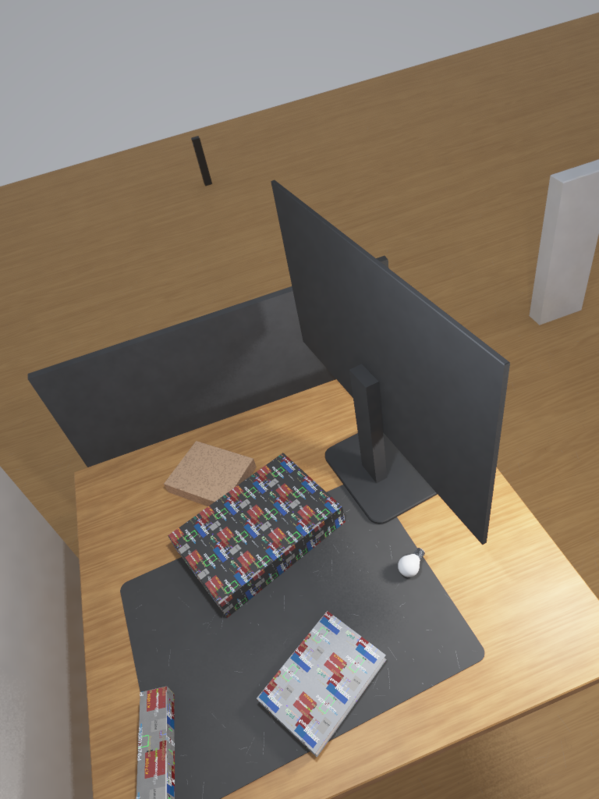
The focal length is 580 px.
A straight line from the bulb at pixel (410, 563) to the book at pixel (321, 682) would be 0.8 feet long.
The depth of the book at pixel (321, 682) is 3.0 feet.
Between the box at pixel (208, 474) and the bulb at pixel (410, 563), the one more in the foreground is the bulb.
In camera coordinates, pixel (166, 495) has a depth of 4.1 feet.
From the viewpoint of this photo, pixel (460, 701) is 2.9 feet away.
